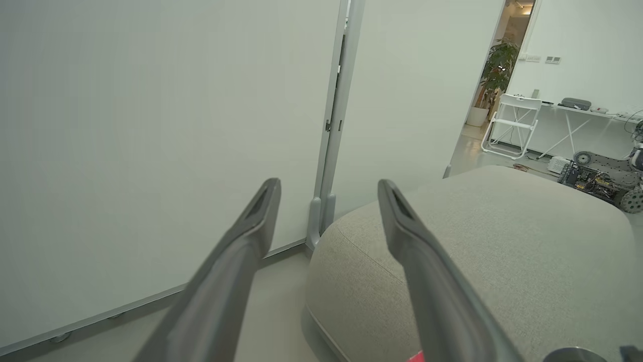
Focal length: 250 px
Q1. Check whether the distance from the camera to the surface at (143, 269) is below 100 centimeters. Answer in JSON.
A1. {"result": true}

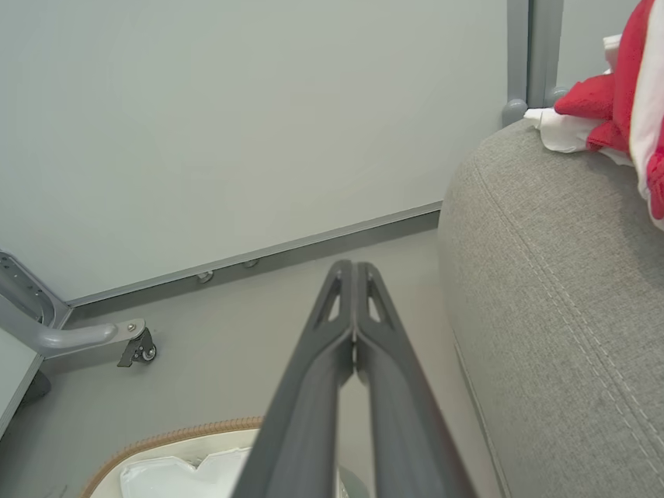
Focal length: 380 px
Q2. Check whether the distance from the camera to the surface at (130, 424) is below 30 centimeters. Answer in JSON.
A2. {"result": false}

